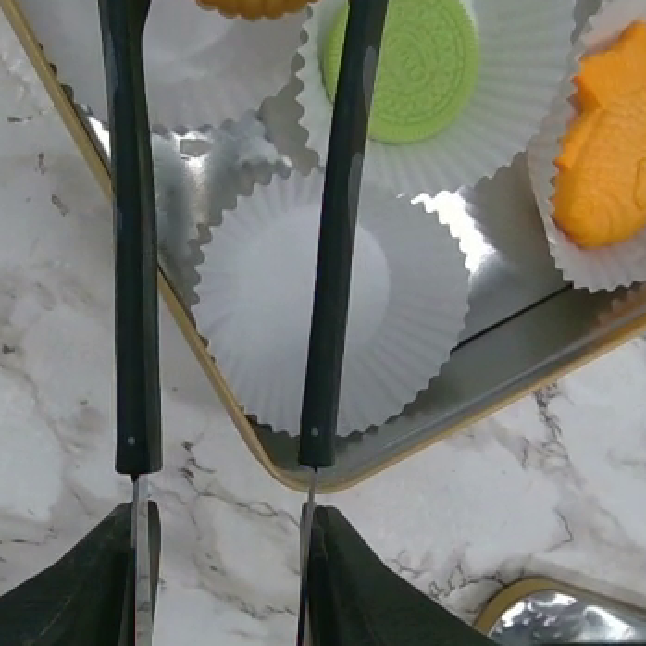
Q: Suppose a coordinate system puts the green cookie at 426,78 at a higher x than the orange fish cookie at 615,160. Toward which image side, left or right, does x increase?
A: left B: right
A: A
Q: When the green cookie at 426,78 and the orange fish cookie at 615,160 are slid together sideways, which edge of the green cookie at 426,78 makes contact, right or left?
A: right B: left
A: A
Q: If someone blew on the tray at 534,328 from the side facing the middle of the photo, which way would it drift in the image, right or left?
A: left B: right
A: B
